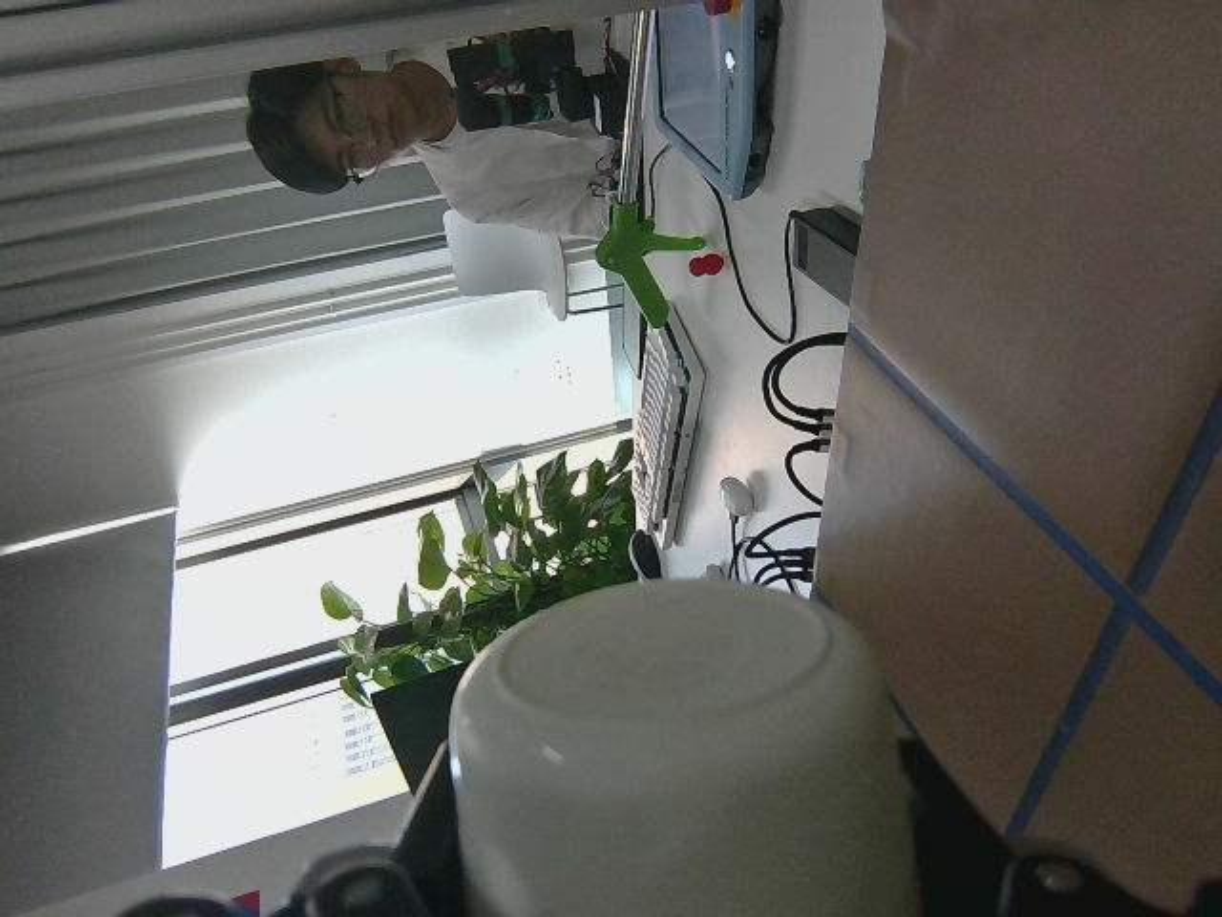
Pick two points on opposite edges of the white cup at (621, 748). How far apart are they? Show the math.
Real span ~ 5.7 cm
Opposite edges: (451, 748), (896, 748)
Span in the image = 896 - 451 = 445 px
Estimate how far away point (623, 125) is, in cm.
104.6
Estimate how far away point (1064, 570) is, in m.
0.42
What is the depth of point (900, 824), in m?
0.12
